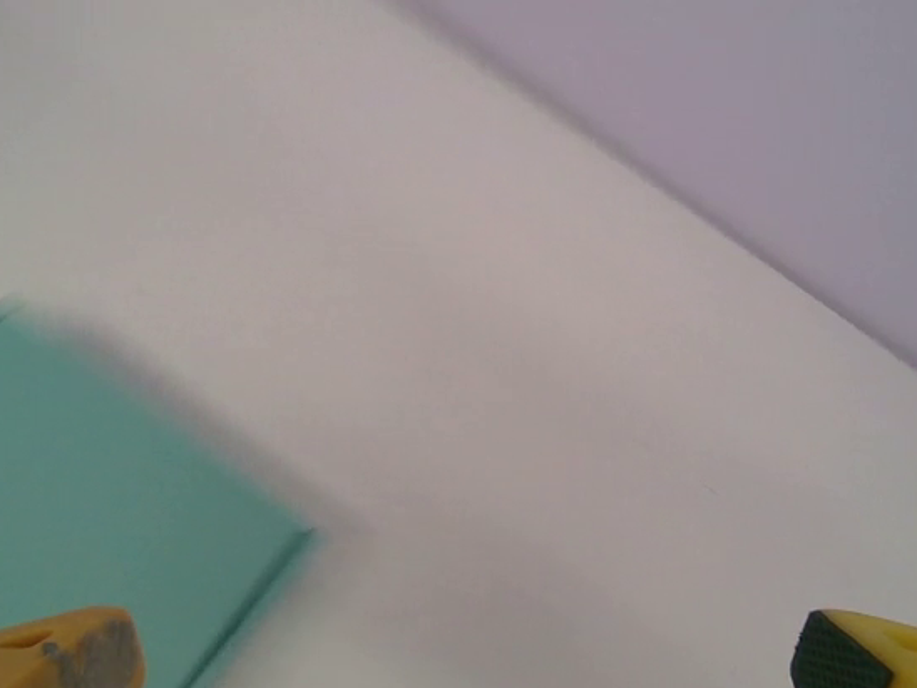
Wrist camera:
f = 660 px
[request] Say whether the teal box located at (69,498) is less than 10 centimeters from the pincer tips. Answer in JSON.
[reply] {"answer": false}
